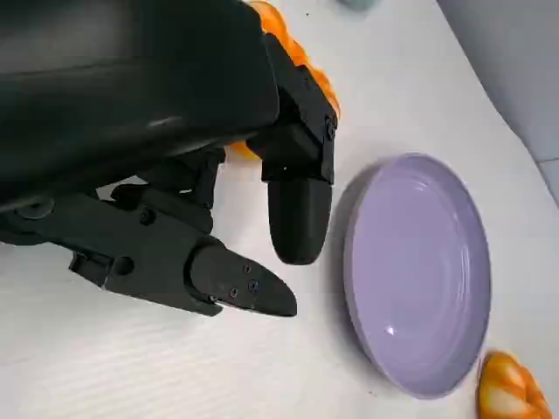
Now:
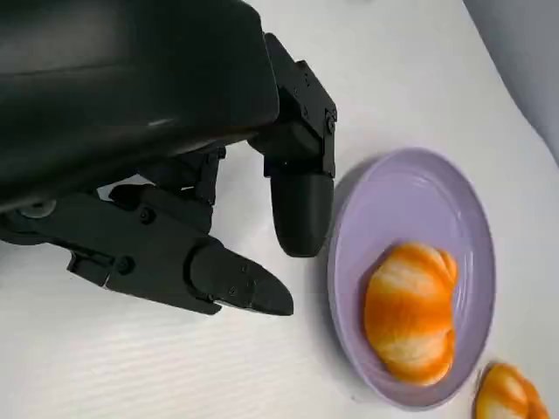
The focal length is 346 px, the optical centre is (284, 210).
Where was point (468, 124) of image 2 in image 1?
[460, 129]
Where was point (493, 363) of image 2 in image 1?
[491, 352]
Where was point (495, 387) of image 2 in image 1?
[496, 373]
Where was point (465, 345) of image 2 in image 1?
[466, 337]
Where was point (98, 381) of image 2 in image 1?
[140, 387]
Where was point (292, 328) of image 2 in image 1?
[307, 329]
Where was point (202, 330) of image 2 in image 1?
[231, 334]
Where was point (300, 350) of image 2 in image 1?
[319, 349]
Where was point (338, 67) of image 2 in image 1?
[341, 81]
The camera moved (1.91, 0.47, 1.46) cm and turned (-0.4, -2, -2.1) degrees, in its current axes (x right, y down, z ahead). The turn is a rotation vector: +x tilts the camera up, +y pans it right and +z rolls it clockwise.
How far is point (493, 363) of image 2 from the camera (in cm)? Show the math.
In image 1: (491, 352)
Lens distortion: small
With the camera's turn undone = (491, 352) rotated by (0.4, 2, 2.1) degrees = (502, 360)
Parallax in x = 502 - 493 = 9 px, too small to triangulate
Depth ~ 34.5 cm
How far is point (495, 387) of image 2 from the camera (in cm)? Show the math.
In image 1: (496, 373)
Lens distortion: small
With the camera's turn undone = (496, 373) rotated by (0.4, 2, 2.1) degrees = (506, 382)
Parallax in x = 506 - 495 = 11 px
Pixels from centre = 506 - 284 = 222 px
Depth = (focal length * move right - pixels from centre * move ahead) / parallax = (346 * 1.91 - 222 * 1.46) / 11 = (660.86 - 324.12) / 11 = 336.74 / 11 = 30.6 cm
